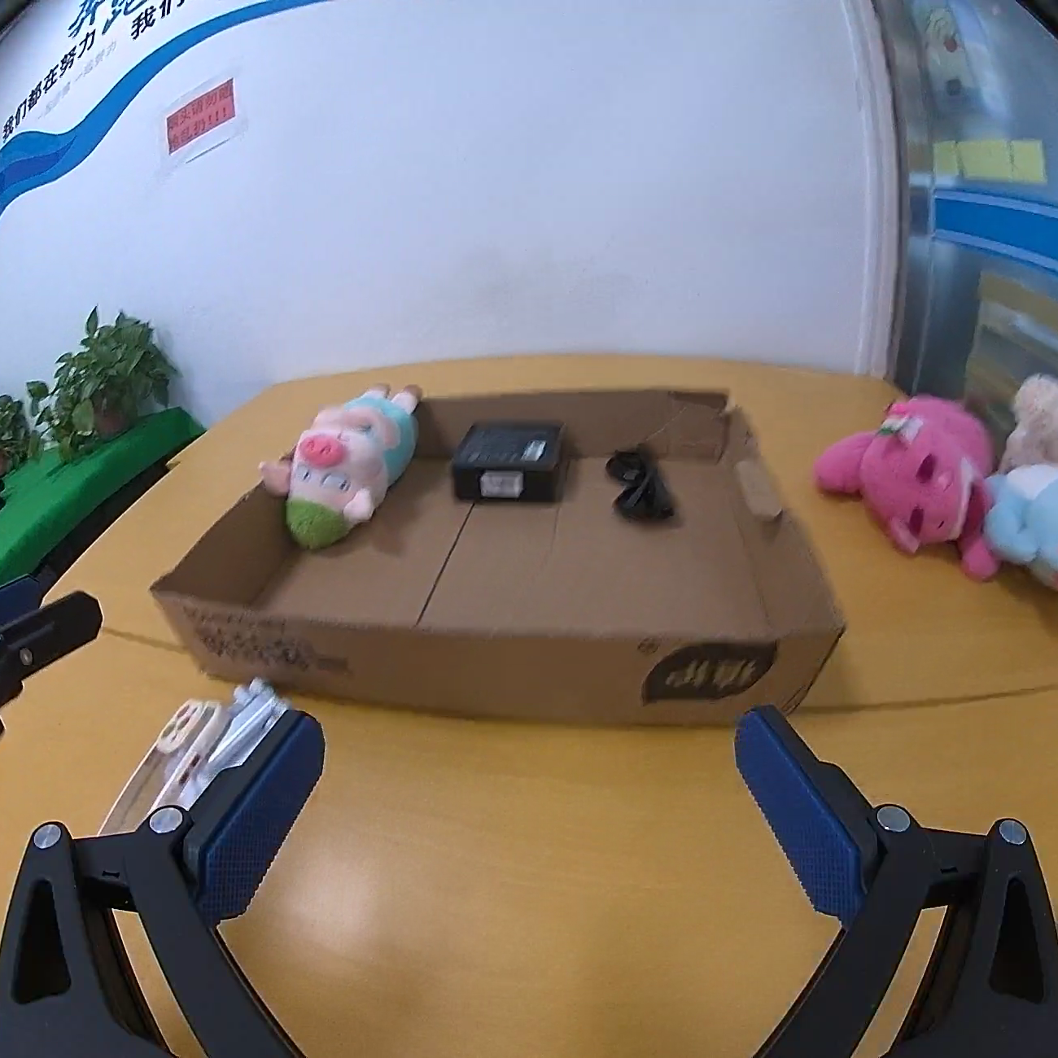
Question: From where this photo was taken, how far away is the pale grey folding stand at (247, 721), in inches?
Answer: 11.0 in

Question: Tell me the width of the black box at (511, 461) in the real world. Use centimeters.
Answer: 10.7 cm

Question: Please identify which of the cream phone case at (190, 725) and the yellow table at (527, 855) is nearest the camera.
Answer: the yellow table

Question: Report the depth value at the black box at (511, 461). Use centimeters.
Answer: 45.8 cm

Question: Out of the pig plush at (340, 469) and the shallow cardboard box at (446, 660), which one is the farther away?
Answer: the pig plush

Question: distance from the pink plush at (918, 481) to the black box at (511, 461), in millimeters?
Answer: 382 mm

